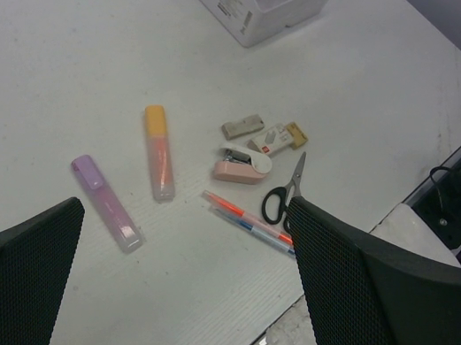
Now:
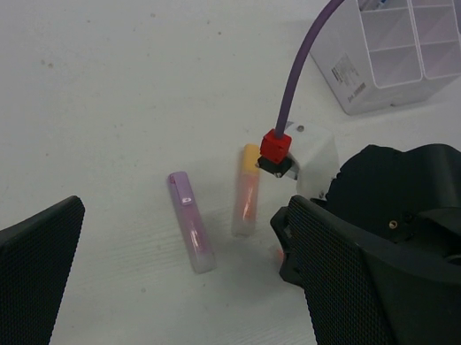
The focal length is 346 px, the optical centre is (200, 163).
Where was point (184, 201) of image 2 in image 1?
[94, 185]
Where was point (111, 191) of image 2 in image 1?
[12, 199]
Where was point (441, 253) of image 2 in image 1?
moved
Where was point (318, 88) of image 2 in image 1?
[210, 28]
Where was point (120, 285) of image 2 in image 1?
hidden
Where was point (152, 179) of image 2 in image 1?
[55, 172]
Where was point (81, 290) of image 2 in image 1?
hidden
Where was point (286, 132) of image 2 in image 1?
moved
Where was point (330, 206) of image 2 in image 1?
moved
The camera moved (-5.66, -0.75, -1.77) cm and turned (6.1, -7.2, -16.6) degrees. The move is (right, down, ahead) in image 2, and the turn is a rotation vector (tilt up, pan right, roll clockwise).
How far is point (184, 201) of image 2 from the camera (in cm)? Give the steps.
In image 1: (94, 185)
Lens distortion: small
With the camera's turn undone = (94, 185) rotated by (-6.1, 7.2, 16.6) degrees = (132, 196)
Disparity in x = 132 - 184 = -52 px
Pixels from centre = 132 - 200 = -68 px
Depth = (focal length × move right - pixels from centre × move ahead) / disparity = (346 × (-5.66) - (-68) × (-1.77)) / (-52) = (-1958.36 - 120.36) / (-52) = -2078.72 / (-52) = 40.0 cm
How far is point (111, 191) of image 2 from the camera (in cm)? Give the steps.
In image 1: (12, 199)
Lens distortion: small
With the camera's turn undone = (12, 199) rotated by (-6.1, 7.2, 16.6) degrees = (56, 186)
Disparity in x = 56 - 111 = -55 px
Pixels from centre = 56 - 200 = -144 px
Depth = (focal length × move right - pixels from centre × move ahead) / disparity = (346 × (-5.66) - (-144) × (-1.77)) / (-55) = (-1958.36 - 254.88) / (-55) = -2213.24 / (-55) = 40.2 cm
